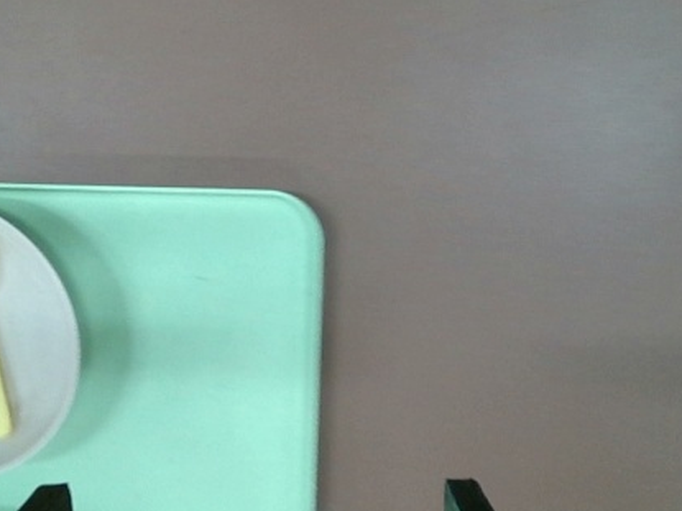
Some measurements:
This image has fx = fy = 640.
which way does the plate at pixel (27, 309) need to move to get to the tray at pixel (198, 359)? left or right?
right

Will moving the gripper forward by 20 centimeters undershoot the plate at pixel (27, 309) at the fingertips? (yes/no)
yes

